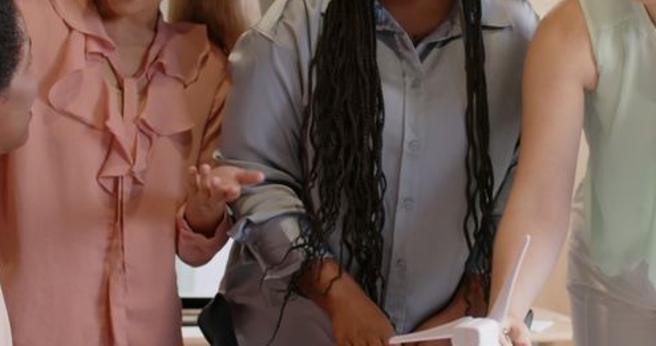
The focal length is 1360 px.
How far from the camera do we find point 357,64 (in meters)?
2.04

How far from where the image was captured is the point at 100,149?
6.85 ft

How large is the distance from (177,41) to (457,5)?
0.47 m

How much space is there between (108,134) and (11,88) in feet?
1.44

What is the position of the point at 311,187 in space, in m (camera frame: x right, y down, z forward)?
(-0.02, 0.02, 2.05)

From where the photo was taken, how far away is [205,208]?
2.00 metres

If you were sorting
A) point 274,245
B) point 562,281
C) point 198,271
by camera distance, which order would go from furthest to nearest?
point 562,281
point 198,271
point 274,245

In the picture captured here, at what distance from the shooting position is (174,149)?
83.8 inches

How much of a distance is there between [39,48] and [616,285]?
97 centimetres

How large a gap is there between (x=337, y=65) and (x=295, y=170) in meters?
0.17

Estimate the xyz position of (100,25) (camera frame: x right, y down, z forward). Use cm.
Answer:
(-36, -23, 216)

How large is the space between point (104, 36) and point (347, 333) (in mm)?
624

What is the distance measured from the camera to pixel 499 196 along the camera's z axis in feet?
6.77

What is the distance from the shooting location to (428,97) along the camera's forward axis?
81.0 inches

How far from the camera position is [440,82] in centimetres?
206

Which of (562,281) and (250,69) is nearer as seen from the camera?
(250,69)

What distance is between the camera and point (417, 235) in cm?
204

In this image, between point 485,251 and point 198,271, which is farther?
point 198,271

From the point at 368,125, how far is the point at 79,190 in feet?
1.48

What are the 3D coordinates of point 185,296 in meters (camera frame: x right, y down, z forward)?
(-0.43, 0.37, 4.13)

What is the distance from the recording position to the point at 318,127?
2047 millimetres

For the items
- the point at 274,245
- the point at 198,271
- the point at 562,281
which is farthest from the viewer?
the point at 562,281
